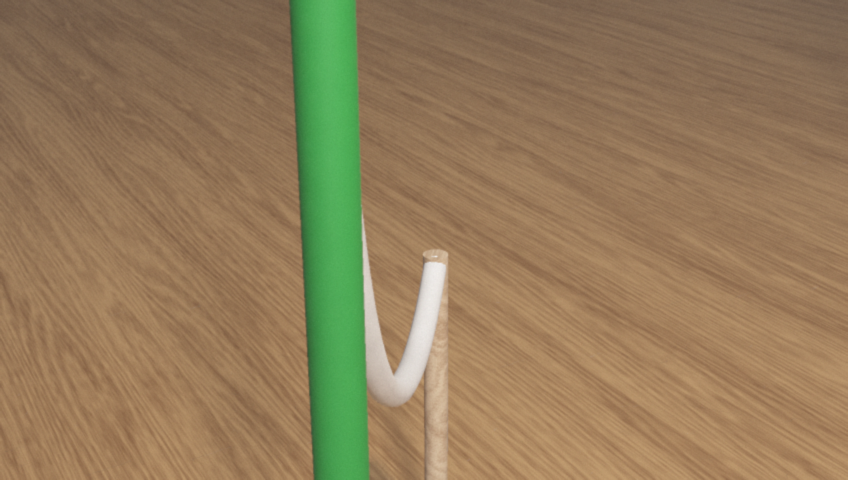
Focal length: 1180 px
Determine whether the spot at (x=443, y=435) or the spot at (x=311, y=3) is closer to the camera.
In the comparison between the spot at (x=443, y=435) and the spot at (x=311, y=3), the closer to the camera is the spot at (x=311, y=3).
Camera-to-spot at (x=314, y=104) range? [centimeters]
The distance from the camera to the spot at (x=314, y=104) is 33.4 cm.
Between the spot at (x=695, y=252) and the spot at (x=680, y=126), which is nearer the lens?
When the spot at (x=680, y=126) and the spot at (x=695, y=252) are compared by distance to the camera, the closer is the spot at (x=695, y=252).
Which is at less depth: the spot at (x=314, y=352) or the spot at (x=467, y=239)?
Of the spot at (x=314, y=352) and the spot at (x=467, y=239), the shallower in depth is the spot at (x=314, y=352).
what is distance between the spot at (x=695, y=252) and the spot at (x=314, y=104)
[centimeters]
The estimated distance from the spot at (x=314, y=104) to the spot at (x=695, y=252) is 80.0 cm.
For the log: distance between the spot at (x=311, y=3) and the spot at (x=680, y=126)? [centimeters]
In the real scene, the spot at (x=311, y=3) and the spot at (x=680, y=126) are separated by 116.5 cm, point to point.
Give an estimate of the distance between the spot at (x=314, y=352) and the spot at (x=443, y=435). [centimeters]
Between the spot at (x=314, y=352) and the spot at (x=443, y=435), the distance is 29.6 cm.
